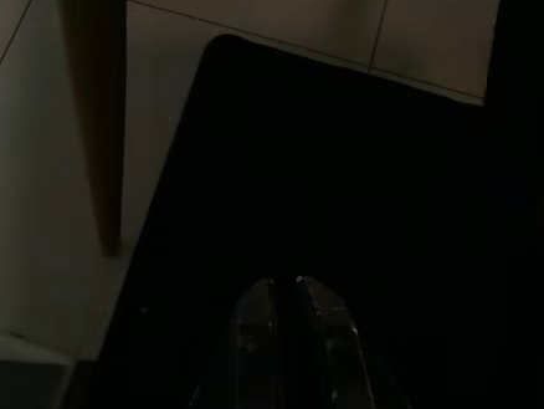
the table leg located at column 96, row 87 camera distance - 0.410 metres.
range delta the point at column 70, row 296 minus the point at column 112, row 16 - 0.338 metres.
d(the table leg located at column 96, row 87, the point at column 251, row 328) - 0.374 metres.
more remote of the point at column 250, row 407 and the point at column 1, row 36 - The point at column 1, row 36.
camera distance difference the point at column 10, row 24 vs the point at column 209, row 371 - 0.758 metres.
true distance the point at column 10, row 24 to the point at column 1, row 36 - 0.028 metres.
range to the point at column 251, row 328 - 0.085 metres.
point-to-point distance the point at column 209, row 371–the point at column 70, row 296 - 0.686 metres.
